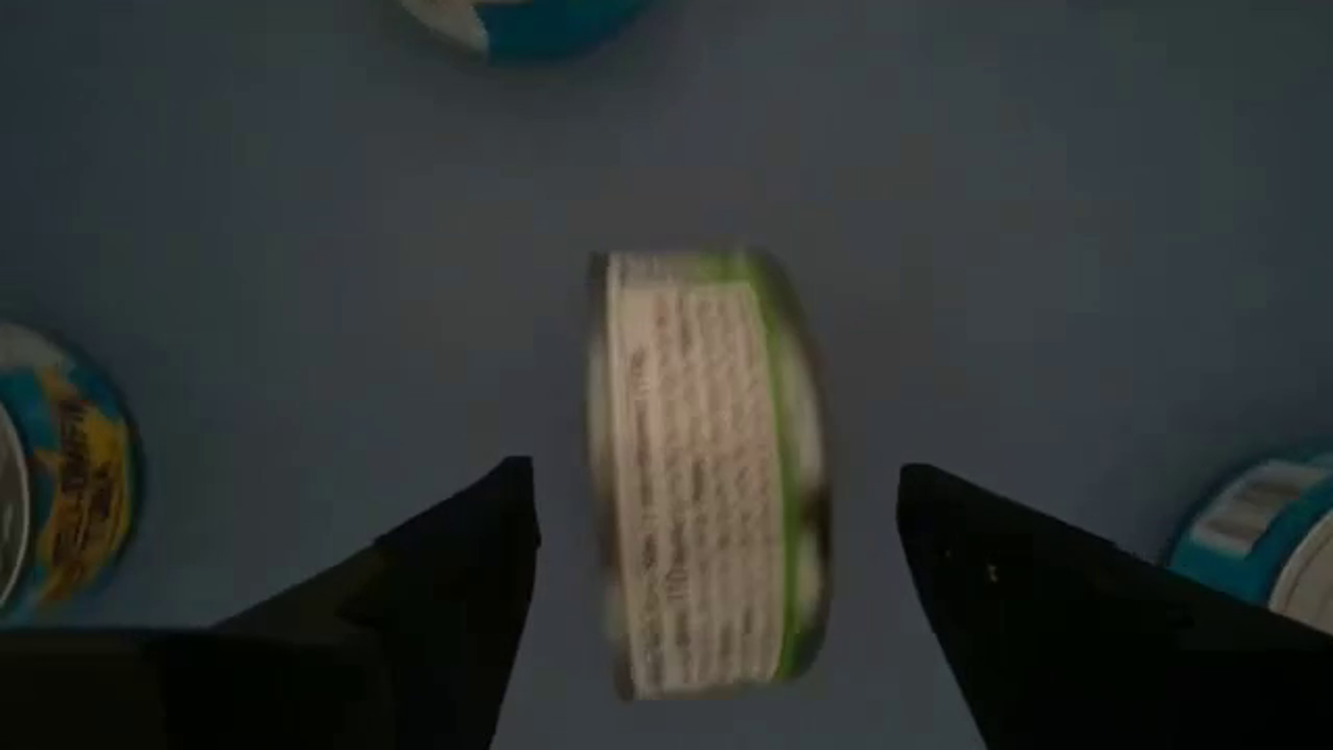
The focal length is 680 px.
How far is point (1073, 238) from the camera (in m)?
0.18
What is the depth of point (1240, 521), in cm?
16.6
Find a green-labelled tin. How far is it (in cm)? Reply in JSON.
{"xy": [709, 469], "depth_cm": 9.4}
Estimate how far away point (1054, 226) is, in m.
0.18
